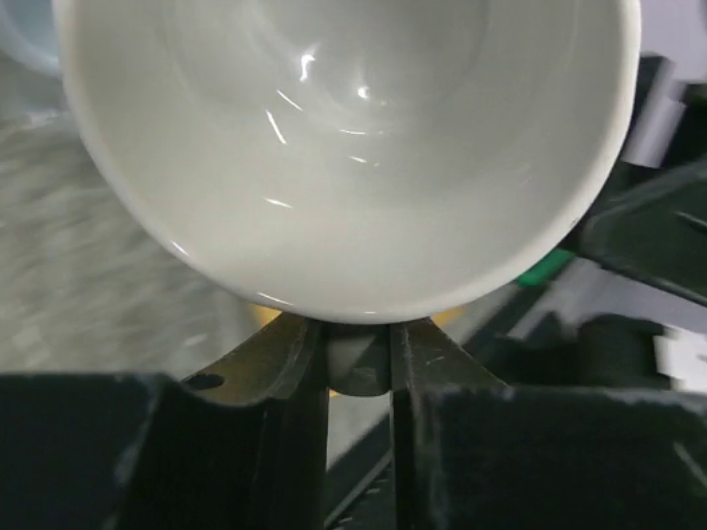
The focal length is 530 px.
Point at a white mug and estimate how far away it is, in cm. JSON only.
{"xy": [358, 103], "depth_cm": 13.9}
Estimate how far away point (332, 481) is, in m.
0.395
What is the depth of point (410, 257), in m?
0.110
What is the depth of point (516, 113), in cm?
12.0
